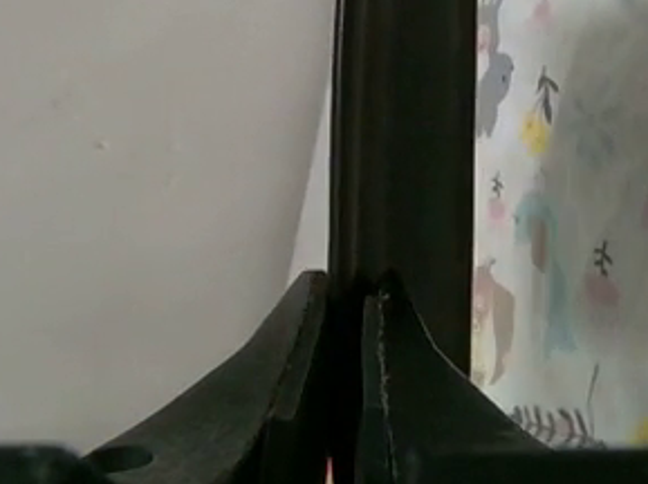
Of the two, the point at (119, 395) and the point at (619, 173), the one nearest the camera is the point at (619, 173).
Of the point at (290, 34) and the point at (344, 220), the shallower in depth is the point at (344, 220).
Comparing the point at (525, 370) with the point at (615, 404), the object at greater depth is the point at (525, 370).
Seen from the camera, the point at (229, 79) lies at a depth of 76.4 cm.
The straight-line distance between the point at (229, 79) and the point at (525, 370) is 46.5 cm.
